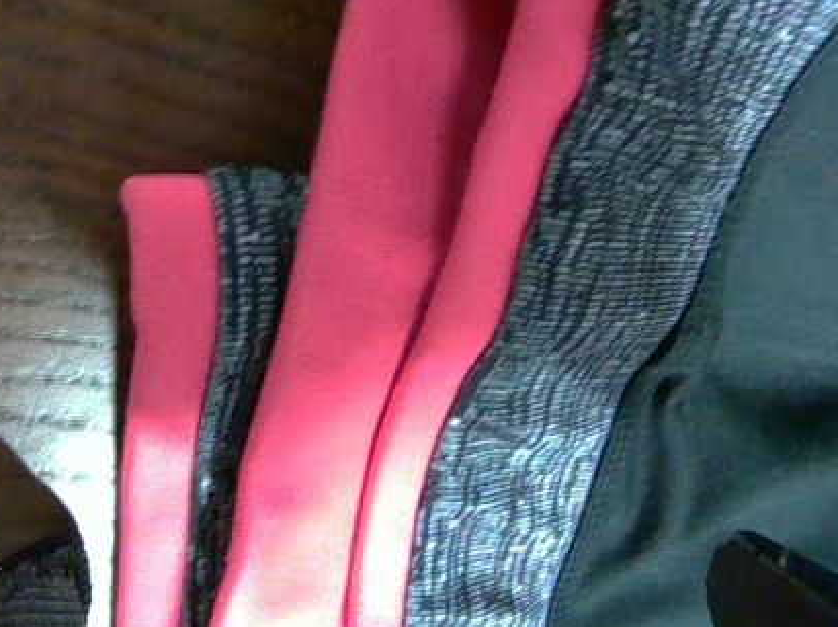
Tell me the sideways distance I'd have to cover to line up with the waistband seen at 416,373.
0.3 centimeters right.
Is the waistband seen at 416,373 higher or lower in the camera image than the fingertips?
Higher.
